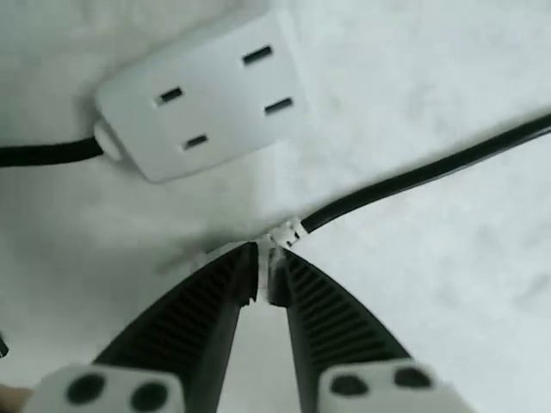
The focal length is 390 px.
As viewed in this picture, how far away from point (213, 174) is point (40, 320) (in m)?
0.102

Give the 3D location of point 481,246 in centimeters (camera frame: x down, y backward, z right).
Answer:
(1.7, -14.6, 7.8)

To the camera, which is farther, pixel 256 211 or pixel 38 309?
pixel 38 309

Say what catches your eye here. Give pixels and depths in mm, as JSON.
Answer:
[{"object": "two-prong plug", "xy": [286, 231], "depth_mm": 138}, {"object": "white outlet socket", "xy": [203, 95], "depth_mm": 104}, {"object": "socket lead", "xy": [43, 153], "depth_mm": 121}, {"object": "plug lead", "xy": [430, 172], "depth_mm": 127}]

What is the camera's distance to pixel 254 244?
134 mm

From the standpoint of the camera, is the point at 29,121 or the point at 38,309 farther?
the point at 38,309

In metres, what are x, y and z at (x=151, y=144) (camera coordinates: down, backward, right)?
(-0.016, -0.111, -0.034)

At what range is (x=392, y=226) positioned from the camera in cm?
14.0

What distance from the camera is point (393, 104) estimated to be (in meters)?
0.117

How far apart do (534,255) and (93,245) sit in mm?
164

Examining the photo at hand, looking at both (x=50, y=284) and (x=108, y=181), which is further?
(x=50, y=284)

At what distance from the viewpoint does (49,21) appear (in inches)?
4.08

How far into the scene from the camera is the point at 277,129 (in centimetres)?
11.0

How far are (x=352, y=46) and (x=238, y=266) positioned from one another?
2.81 inches

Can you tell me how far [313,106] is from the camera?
116 mm

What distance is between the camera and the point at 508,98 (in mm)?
116

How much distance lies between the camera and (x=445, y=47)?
0.356 feet
